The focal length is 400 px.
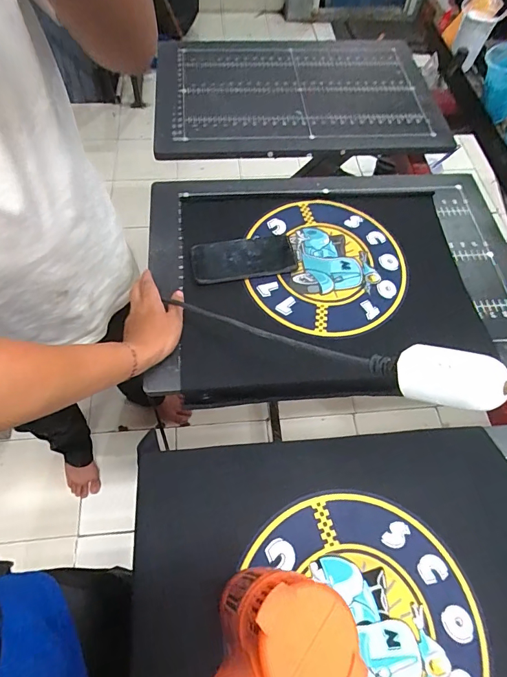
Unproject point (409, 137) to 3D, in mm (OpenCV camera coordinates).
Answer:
(314, -404, 807)

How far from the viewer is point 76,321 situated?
60.7 centimetres

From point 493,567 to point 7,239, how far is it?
67.7 cm

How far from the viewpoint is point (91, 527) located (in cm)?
125.7

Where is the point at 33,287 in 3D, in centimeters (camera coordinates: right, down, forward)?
(-28.2, -6.5, 51.6)

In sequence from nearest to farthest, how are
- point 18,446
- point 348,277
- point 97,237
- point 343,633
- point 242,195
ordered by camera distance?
point 343,633
point 97,237
point 348,277
point 242,195
point 18,446

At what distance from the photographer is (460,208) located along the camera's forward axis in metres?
0.717

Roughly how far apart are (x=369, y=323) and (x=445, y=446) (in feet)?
0.634

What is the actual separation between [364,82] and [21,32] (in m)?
0.721

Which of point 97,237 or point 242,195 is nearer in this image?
point 97,237

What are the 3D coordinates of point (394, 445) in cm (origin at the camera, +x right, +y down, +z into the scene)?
(17.9, 13.5, 50.8)

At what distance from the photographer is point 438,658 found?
406mm

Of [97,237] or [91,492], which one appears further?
[91,492]

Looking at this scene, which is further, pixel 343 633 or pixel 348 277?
pixel 348 277

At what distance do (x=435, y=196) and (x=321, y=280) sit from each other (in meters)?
0.296

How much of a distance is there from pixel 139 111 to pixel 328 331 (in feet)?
7.780

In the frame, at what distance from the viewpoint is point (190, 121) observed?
2.677 ft

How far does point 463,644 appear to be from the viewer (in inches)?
16.37

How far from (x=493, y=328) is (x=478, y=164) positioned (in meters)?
1.952

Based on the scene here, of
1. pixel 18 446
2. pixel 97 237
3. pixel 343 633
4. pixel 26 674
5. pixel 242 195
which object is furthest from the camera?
pixel 18 446

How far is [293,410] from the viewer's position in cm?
129.0

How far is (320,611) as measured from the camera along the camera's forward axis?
0.231 meters

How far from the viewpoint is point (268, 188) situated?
722 mm
